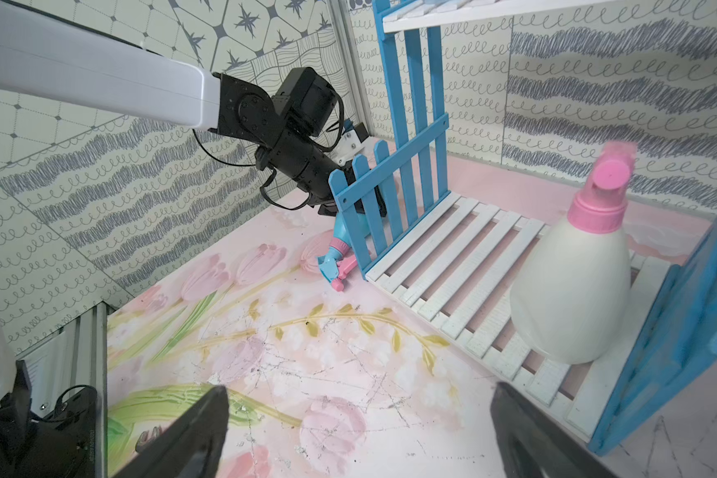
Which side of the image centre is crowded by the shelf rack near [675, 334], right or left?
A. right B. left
A

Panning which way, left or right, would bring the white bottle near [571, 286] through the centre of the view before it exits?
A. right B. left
A

